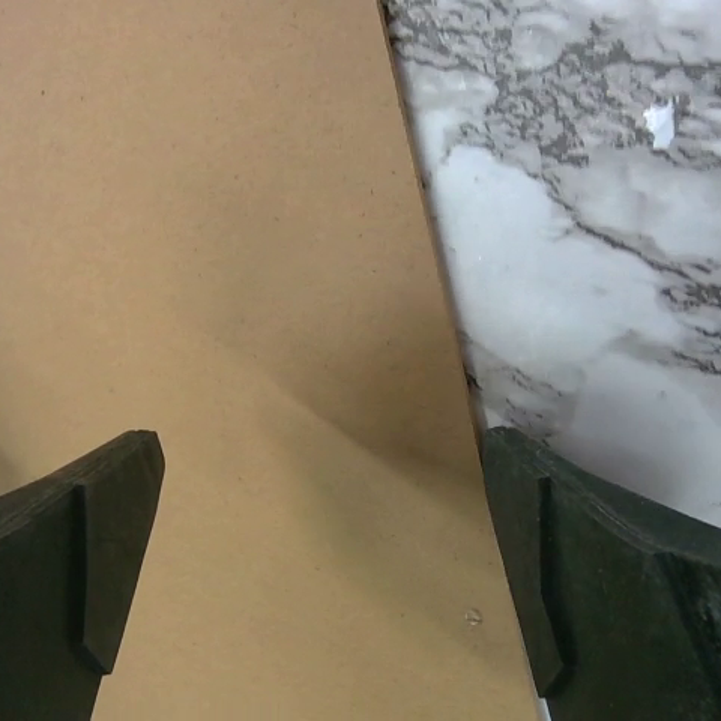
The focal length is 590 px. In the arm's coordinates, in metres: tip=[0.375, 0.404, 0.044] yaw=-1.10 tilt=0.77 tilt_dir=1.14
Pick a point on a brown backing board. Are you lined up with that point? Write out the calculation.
Brown backing board: pixel (141, 214)
Where the gripper would land if lowered straight down: (368, 410)
Error right in the picture ≈ -0.082 m
Error up in the picture ≈ 0.054 m
Picture right, in the arm's axes = (cos(yaw), sin(yaw)) = (cos(-1.10), sin(-1.10)) = (0.454, -0.891)
Picture up, in the arm's axes = (-sin(yaw), cos(yaw)) = (0.891, 0.454)
Move = error right · picture right + error up · picture up = -0.082 · (0.454, -0.891) + 0.054 · (0.891, 0.454) = (0.011, 0.098) m
New position = tip + move = (0.375, 0.404) + (0.011, 0.098) = (0.386, 0.502) m
Distance to move = √(0.011² + 0.098²) = 0.099 m
Lined up (within 0.02 m)? 0.099 ≥ 0.02, so no
